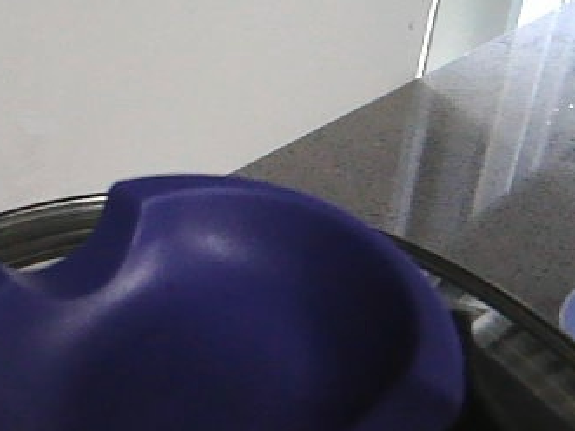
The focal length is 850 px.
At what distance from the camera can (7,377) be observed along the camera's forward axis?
94 mm

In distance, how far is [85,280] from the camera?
0.109 metres

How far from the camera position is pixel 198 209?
118 mm

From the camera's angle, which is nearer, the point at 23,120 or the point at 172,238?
the point at 172,238

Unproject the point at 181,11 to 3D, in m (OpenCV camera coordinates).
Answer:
(-0.065, -0.127, 0.520)

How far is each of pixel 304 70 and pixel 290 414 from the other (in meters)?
0.585

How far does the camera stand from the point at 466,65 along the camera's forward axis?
89.4 centimetres

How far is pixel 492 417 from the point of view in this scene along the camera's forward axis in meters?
0.101

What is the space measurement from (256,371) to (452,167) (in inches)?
24.54

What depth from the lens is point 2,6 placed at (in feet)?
1.340

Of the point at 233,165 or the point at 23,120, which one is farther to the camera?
the point at 233,165

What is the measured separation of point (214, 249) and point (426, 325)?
0.030m

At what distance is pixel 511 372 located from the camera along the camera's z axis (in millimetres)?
99

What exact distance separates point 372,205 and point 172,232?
1.775ft

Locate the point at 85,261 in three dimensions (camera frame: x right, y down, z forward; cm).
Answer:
(-2.6, 0.6, 11.1)

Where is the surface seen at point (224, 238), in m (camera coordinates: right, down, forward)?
(-0.009, 0.003, 0.118)

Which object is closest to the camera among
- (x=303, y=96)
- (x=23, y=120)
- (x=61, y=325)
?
(x=61, y=325)

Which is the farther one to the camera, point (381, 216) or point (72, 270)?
point (381, 216)

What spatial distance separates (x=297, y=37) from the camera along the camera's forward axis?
0.641 meters

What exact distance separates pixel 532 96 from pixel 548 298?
31.5cm

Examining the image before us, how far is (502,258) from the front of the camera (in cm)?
62.1

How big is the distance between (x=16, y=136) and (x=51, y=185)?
0.049 metres

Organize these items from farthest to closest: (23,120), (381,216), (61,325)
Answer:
(381,216) > (23,120) > (61,325)
